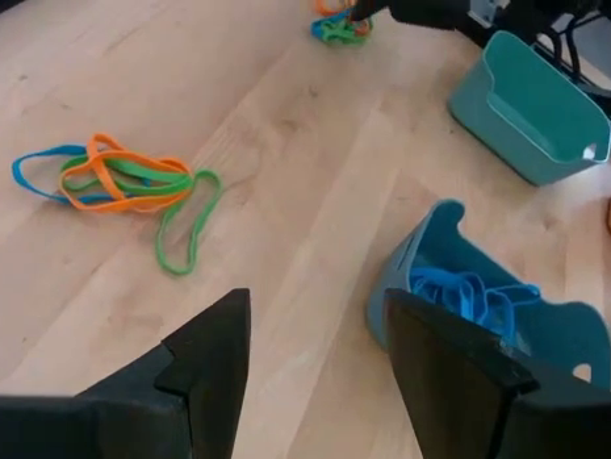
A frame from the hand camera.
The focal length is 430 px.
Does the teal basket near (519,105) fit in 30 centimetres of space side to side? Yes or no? Yes.
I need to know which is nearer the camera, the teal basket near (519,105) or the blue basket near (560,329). The blue basket.
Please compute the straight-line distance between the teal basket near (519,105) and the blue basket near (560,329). 28.1 centimetres.
